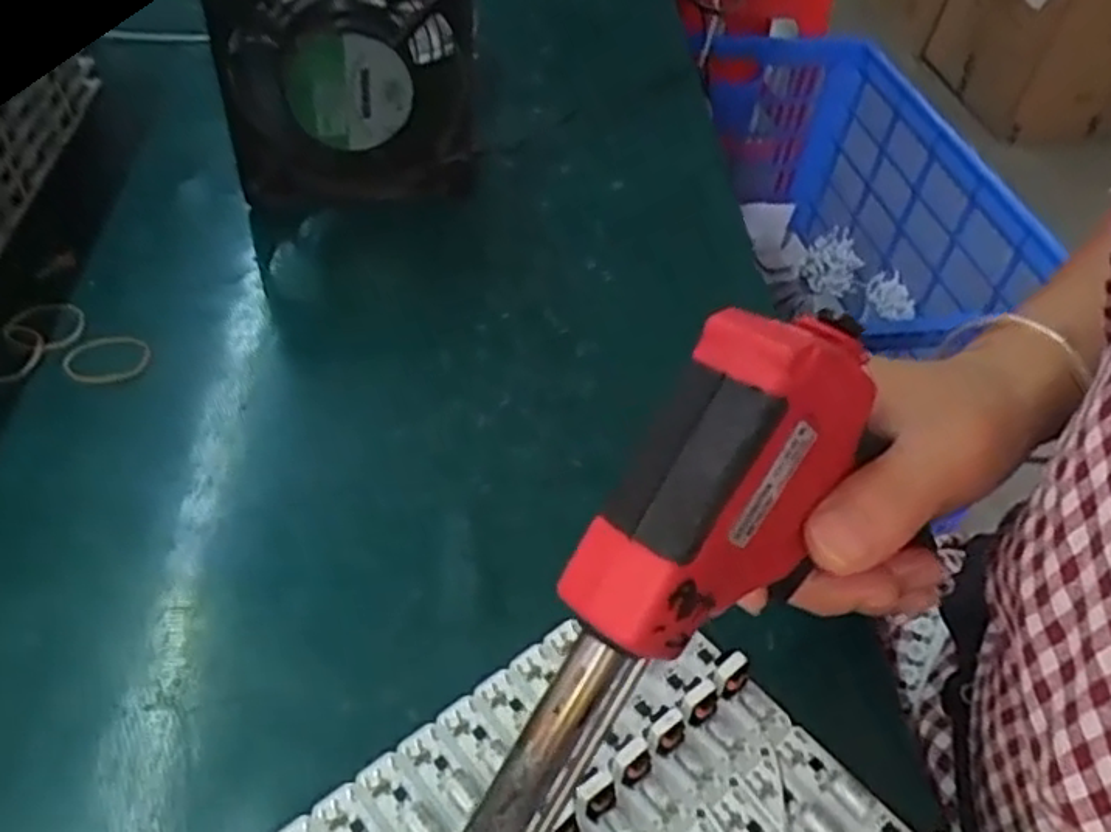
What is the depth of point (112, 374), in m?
0.390
